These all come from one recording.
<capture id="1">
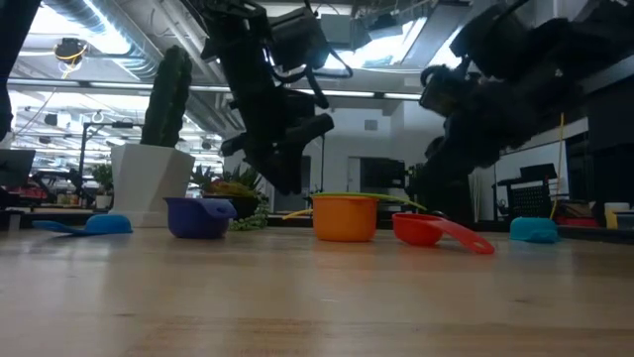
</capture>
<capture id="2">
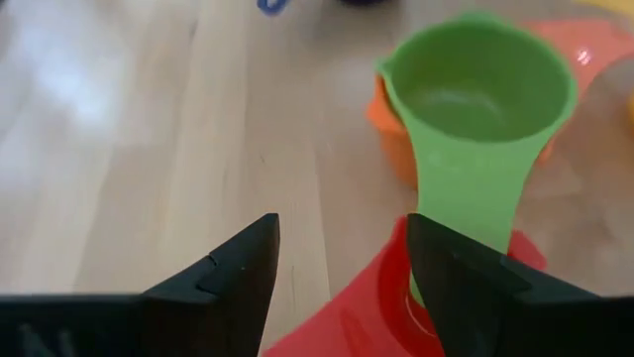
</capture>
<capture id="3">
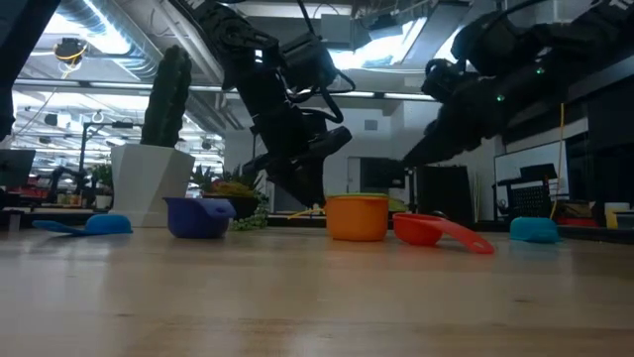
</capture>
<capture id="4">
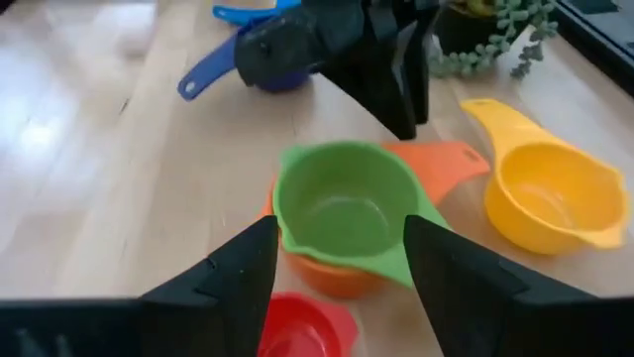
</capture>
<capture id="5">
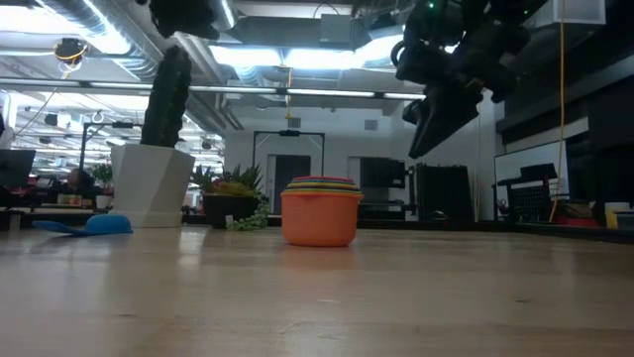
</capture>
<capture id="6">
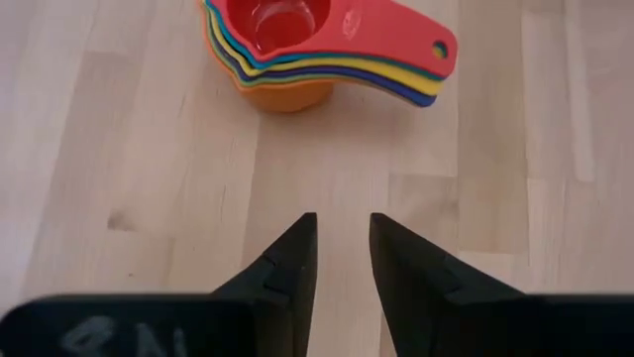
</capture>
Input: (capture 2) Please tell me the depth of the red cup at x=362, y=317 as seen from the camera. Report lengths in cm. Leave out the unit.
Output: 12.7
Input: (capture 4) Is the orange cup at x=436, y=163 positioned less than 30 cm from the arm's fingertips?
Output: Yes
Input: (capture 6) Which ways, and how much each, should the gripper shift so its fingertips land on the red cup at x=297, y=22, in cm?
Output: 2.2 left, then 7.6 up, then 11.6 forward
